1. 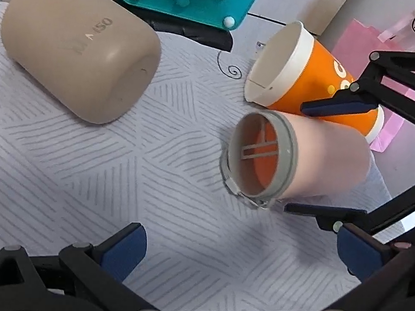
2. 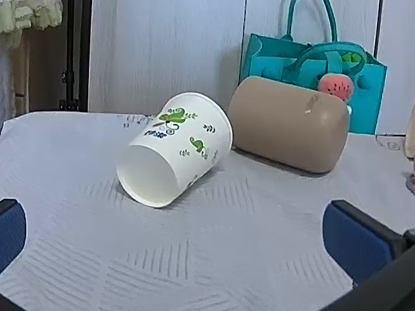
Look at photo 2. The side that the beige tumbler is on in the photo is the right.
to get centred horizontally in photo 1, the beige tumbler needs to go right.
